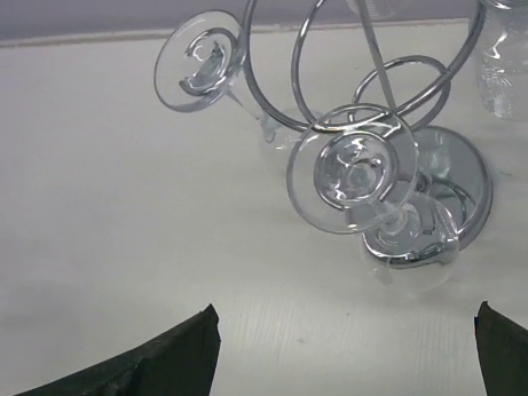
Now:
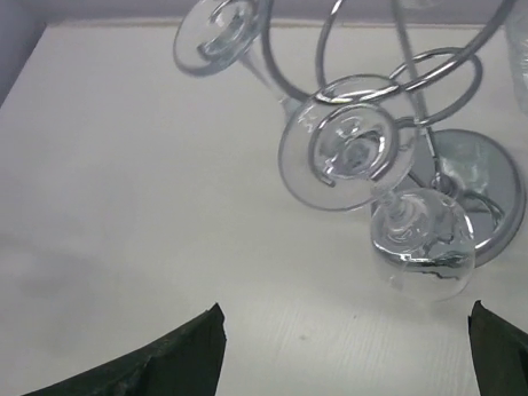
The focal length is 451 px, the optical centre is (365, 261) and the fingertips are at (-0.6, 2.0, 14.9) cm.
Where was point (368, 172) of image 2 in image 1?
[374, 195]
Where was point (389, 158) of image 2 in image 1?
[392, 180]
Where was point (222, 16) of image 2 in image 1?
[200, 49]
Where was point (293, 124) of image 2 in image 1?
[296, 152]
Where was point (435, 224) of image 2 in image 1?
[421, 222]
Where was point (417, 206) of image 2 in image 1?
[408, 212]
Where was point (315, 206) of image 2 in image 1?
[325, 229]
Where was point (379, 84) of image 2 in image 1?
[372, 112]
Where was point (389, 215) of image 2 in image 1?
[384, 223]
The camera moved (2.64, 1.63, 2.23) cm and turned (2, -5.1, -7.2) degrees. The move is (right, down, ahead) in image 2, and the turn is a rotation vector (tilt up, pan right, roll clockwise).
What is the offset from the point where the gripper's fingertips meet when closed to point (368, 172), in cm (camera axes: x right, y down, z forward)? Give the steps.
Same point in image 1: (374, 195)
Lens distortion: small
Corrected for the turn = (374, 195) rotated by (-2, 5.1, 7.2) degrees = (421, 215)
Parallax in x = 421 - 368 = 53 px
Pixels from centre = 421 - 365 = 56 px
Depth = (focal length · move right - pixels from centre · move ahead) / parallax = (451 · 2.64 - 56 · 2.23) / 53 = (1190.64 - 124.88) / 53 = 1065.76 / 53 = 20.1 cm
Right of the camera = (x - centre x) · depth / focal length = (368 - 365) · 20.1 / 451 = 0.1 cm
Down from the camera = (y - centre y) · depth / focal length = (172 - 261) · 20.1 / 451 = -4.0 cm
Offset = (right, down, depth) - fingertips = (0.1, -4.0, 20.1) - (-0.6, 2.0, 14.9) = (0.7, -6.0, 5.2) cm
Between the fingers? no
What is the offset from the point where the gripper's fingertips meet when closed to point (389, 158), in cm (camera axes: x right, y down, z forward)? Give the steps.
Same point in image 1: (392, 180)
Lens distortion: small
Corrected for the turn = (392, 180) rotated by (-2, 5.1, 7.2) degrees = (441, 202)
Parallax in x = 441 - 389 = 52 px
Pixels from centre = 441 - 365 = 76 px
Depth = (focal length · move right - pixels from centre · move ahead) / parallax = (451 · 2.64 - 76 · 2.23) / 52 = (1190.64 - 169.48) / 52 = 1021.16 / 52 = 19.6 cm
Right of the camera = (x - centre x) · depth / focal length = (389 - 365) · 19.6 / 451 = 1.0 cm
Down from the camera = (y - centre y) · depth / focal length = (158 - 261) · 19.6 / 451 = -4.5 cm
Offset = (right, down, depth) - fingertips = (1.0, -4.5, 19.6) - (-0.6, 2.0, 14.9) = (1.6, -6.5, 4.7) cm
Between the fingers? no
